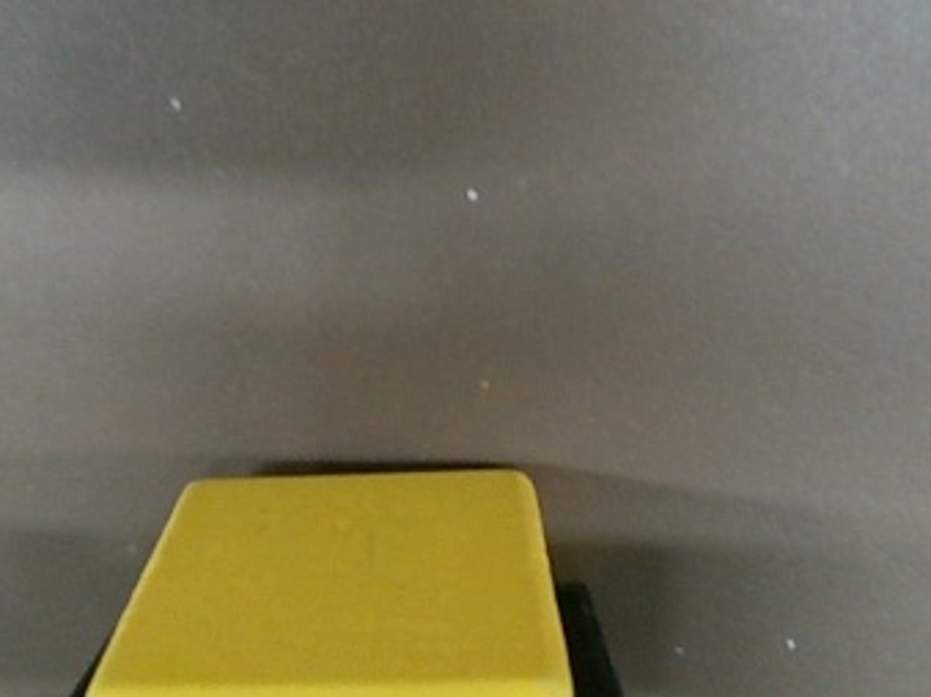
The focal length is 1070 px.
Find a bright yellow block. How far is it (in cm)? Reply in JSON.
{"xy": [330, 695], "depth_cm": 11.2}
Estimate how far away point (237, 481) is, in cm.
16.0
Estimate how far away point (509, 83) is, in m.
0.148
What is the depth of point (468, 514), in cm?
14.8
